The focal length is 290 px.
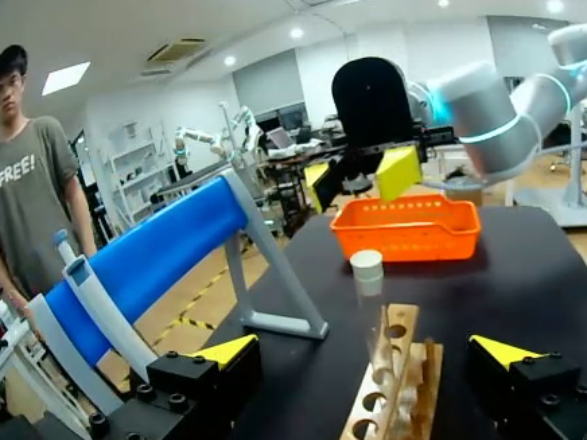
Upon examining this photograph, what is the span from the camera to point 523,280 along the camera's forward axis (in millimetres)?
360

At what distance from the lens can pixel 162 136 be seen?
4648mm

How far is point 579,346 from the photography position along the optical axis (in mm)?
202

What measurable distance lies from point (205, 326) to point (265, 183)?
194.3 centimetres

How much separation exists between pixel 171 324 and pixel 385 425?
6.904 feet

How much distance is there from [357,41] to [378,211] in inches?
204.39

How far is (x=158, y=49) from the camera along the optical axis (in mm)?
3032

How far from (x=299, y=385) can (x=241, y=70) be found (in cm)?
674.5

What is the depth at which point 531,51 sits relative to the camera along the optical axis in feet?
10.030

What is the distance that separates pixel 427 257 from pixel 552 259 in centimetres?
26.1

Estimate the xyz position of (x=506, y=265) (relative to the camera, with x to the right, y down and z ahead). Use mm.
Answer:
(384, 82, 410)

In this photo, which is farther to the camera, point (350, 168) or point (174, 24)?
point (174, 24)

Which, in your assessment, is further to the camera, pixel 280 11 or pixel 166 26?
pixel 280 11

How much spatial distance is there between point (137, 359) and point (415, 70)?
5344mm

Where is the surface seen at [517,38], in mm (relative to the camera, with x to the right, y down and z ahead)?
(3618, -3371, 3083)

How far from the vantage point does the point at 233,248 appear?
0.423 metres

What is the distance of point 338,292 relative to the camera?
1.673ft

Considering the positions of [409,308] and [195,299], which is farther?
[195,299]

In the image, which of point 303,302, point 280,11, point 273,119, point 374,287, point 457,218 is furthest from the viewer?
point 273,119

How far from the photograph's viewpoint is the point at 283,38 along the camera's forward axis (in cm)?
425.5

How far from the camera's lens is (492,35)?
10.884 feet

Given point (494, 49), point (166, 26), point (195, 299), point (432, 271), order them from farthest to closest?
point (494, 49) > point (166, 26) > point (195, 299) > point (432, 271)

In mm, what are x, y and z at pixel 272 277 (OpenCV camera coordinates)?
(-48, 126, 624)
